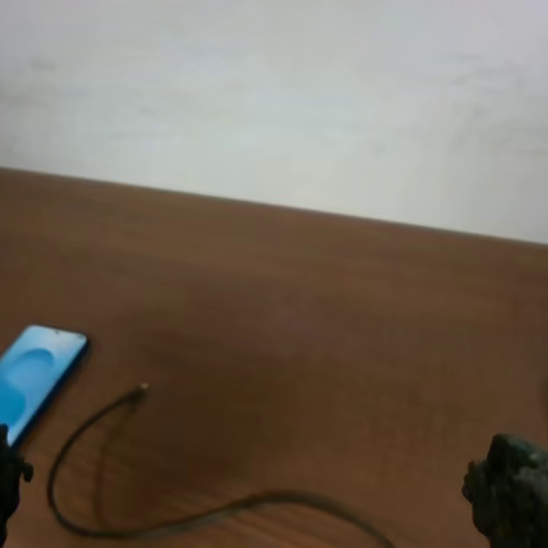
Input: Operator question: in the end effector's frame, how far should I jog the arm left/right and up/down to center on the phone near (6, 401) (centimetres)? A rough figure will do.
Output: The in-plane displacement from the gripper axis to the phone near (6, 401) amounts to 22 centimeters left and 22 centimeters down.
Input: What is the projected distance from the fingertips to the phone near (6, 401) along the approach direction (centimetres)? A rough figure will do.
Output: The axial distance from the jaws to the phone near (6, 401) is 28 centimeters.
